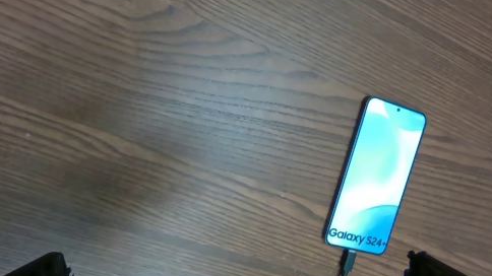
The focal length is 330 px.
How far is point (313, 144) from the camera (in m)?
0.33
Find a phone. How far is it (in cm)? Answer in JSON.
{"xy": [391, 126], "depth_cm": 33.6}
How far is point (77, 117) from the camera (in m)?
0.28
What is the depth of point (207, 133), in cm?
30.2
